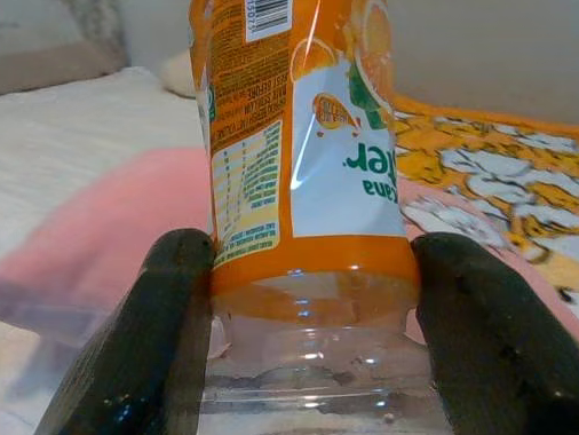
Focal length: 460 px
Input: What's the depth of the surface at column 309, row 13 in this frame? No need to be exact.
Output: Looks like 0.10 metres.
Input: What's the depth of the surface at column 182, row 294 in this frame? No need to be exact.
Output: Looks like 0.07 metres.
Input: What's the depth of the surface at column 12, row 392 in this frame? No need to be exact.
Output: Looks like 0.32 metres.
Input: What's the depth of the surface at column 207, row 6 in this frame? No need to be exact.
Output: Looks like 0.11 metres.
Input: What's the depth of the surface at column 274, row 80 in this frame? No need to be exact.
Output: Looks like 0.10 metres.
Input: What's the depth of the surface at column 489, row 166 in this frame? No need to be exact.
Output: Looks like 0.83 metres.
